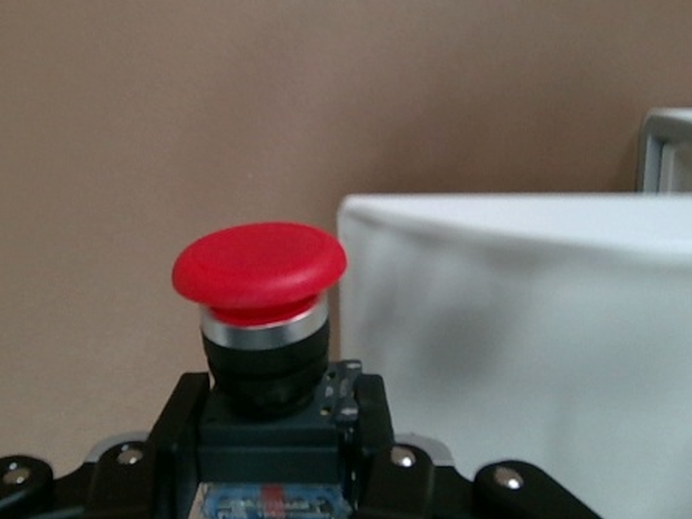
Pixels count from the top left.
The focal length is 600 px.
What width must the gripper clear to close on the red-capped button (centimeters)? Reply in plain English.
Answer:
3.7 centimetres, roughly.
How far back from the lens is the red-capped button (centimeters)? Reply in plain English.
Answer:
12.6 centimetres.
